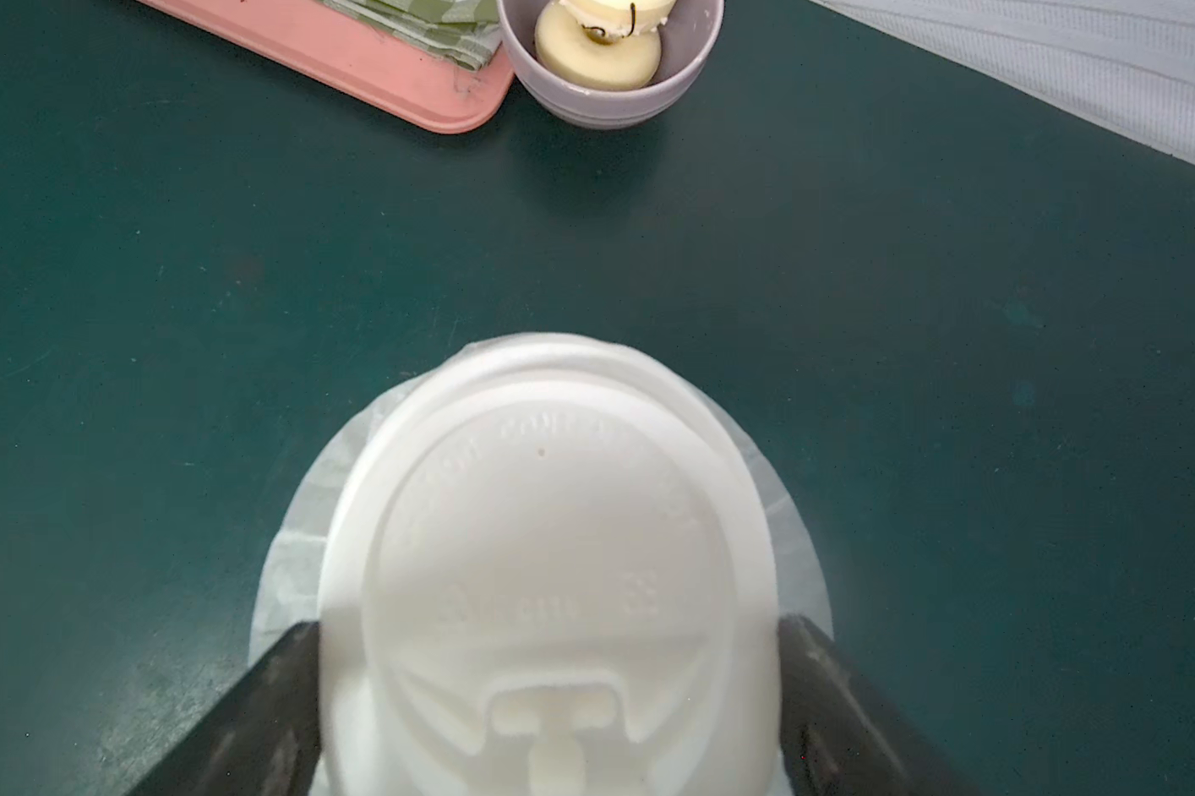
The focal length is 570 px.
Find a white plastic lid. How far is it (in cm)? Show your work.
Position in the image: (552, 677)
Edge pixels: (319, 593), (775, 593)
Size in the image = 775 - 319 = 456 px
Physical size ≈ 7.8 cm
Distance from the camera = focal length × physical size / size in the image = 570 × 7.8 / 456 = 9.8 cm
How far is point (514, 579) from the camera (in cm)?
9.8
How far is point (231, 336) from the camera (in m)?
0.31
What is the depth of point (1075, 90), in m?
0.36
